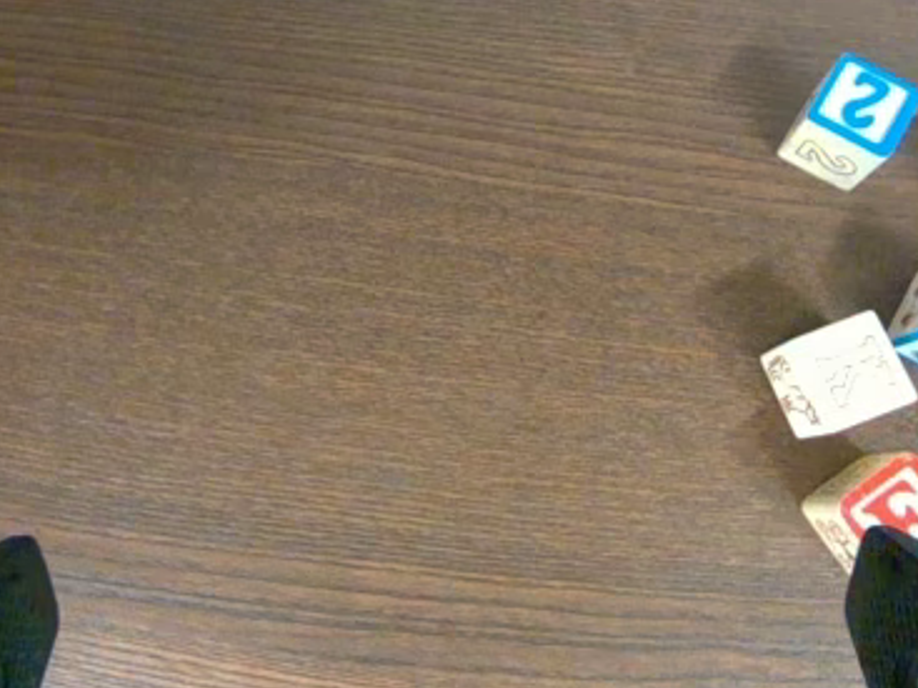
**Question:** so is the red-lettered block at (886, 491) left of the tool tip or what
Answer yes or no.
**Answer:** no

**Question:** Report the distance the red-lettered block at (886, 491) lies ahead of the fingertips along the gripper's heading. I need it in centimetres.
**Answer:** 12.0 cm

